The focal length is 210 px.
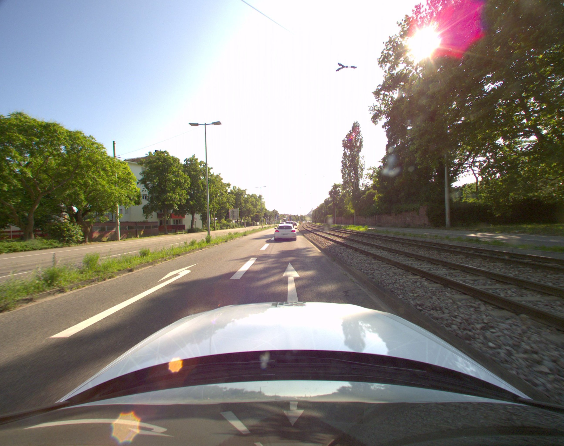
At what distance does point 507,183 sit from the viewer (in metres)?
14.9

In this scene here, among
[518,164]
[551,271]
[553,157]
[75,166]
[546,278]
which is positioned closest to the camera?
[546,278]

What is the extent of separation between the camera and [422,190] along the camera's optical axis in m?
23.7

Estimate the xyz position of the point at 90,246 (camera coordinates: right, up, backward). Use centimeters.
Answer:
(-1545, -193, -1668)

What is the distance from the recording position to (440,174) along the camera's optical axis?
24901mm

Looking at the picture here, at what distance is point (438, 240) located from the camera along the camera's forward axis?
12010mm

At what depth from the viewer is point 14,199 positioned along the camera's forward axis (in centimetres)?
1454

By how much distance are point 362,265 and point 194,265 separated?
5.50m

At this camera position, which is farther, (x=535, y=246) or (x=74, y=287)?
(x=535, y=246)

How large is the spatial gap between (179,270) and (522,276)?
872 centimetres

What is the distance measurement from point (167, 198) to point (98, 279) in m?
26.7

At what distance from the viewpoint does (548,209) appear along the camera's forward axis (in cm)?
1954

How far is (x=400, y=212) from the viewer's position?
27160 millimetres

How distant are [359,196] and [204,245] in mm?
37826

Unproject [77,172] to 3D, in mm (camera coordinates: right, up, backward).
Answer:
(-17691, 4132, -17911)

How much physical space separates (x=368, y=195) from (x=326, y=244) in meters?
29.9

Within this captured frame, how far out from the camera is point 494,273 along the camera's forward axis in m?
4.83

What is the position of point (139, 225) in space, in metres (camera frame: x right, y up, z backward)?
(-23.32, -0.64, -33.61)

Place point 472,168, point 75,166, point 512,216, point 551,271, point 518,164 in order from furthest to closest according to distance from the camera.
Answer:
point 472,168 → point 512,216 → point 75,166 → point 518,164 → point 551,271

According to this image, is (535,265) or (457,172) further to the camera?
(457,172)

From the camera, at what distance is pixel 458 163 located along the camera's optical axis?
2293cm

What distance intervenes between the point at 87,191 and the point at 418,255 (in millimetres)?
27555
